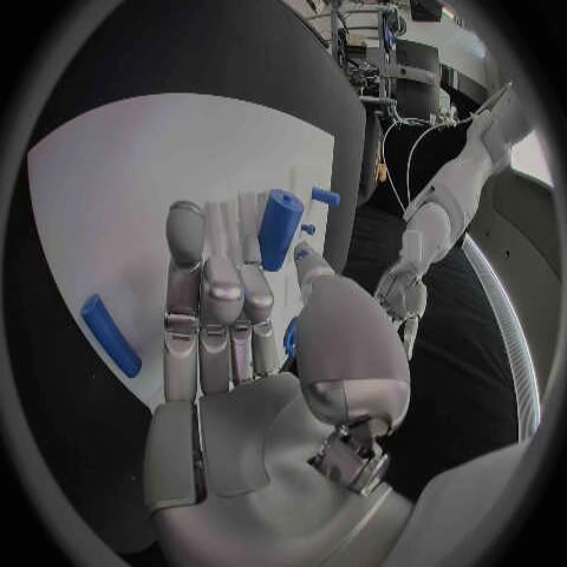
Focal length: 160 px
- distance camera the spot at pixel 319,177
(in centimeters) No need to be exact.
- Roughly 25cm.
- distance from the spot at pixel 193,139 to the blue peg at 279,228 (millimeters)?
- Roughly 90mm.
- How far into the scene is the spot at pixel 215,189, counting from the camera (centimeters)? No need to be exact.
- Roughly 11cm.
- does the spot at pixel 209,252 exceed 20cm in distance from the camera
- No.
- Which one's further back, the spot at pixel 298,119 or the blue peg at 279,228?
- The spot at pixel 298,119.
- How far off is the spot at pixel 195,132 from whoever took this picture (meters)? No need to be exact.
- Roughly 0.08m.
